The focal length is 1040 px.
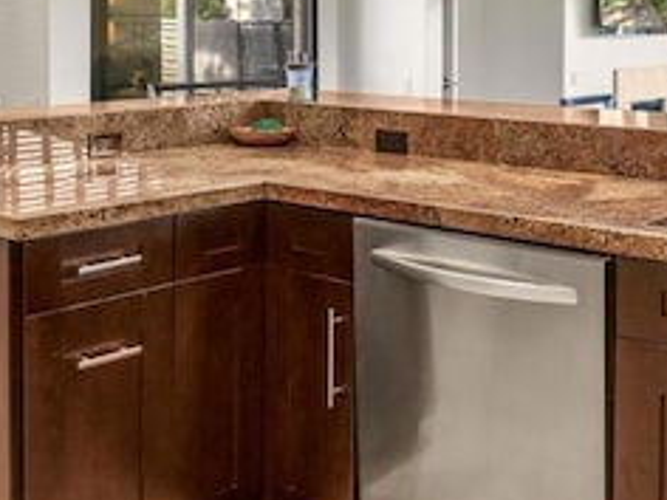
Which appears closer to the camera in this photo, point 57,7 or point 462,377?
point 462,377

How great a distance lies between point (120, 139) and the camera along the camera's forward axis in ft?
10.4

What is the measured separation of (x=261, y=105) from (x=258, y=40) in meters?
3.06

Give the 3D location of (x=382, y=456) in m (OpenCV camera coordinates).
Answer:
(0.12, 0.46, 2.44)

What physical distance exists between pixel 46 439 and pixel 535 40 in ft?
19.1

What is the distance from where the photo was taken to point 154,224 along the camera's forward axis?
2.35m

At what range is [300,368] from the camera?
257 centimetres

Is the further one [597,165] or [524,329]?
[597,165]

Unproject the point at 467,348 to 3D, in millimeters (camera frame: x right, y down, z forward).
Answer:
(285, 204, 2223)

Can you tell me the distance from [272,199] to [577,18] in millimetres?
5410

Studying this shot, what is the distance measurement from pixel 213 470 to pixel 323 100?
1.44 meters

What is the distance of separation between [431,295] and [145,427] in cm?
70

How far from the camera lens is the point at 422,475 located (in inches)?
93.1

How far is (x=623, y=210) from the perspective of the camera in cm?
219

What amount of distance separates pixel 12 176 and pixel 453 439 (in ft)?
4.03

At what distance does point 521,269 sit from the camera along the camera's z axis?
2086 millimetres

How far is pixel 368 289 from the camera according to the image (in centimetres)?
238

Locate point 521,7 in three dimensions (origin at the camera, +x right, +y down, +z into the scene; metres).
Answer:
(1.37, -1.77, 7.38)

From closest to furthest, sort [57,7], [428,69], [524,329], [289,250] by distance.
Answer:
[524,329]
[289,250]
[57,7]
[428,69]

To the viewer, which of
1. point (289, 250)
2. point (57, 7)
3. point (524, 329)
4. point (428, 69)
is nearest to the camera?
point (524, 329)

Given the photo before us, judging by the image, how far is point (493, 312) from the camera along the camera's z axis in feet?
7.11

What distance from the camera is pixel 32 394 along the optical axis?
2.18 meters

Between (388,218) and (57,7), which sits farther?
(57,7)
